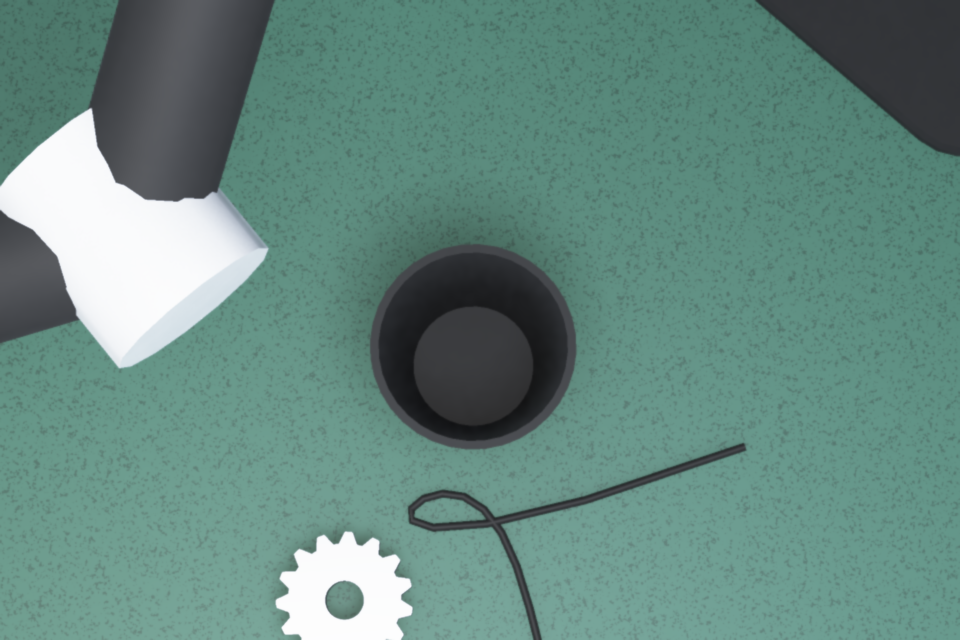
Operator: dist the cup at (473, 346) to the gear at (336, 571) in centimetres? Return JSON.
Robot: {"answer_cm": 9.8}
Operator: Estimate the distance from the camera to the point at (242, 129). Measure in centimetres. Return JSON.
Robot: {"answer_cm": 114.1}
Operator: What is the true 3D distance from the point at (464, 378) to the point at (813, 40) in centimetres? Return JSON.
Robot: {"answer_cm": 18.2}
Operator: How far off is the point at (242, 129) from the point at (247, 204) in centimetres? Return JSON.
Robot: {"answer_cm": 2.9}
Operator: Between the point at (398, 376) and the point at (759, 52), what's the distance in centimetres? Return JSON.
Robot: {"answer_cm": 18.9}
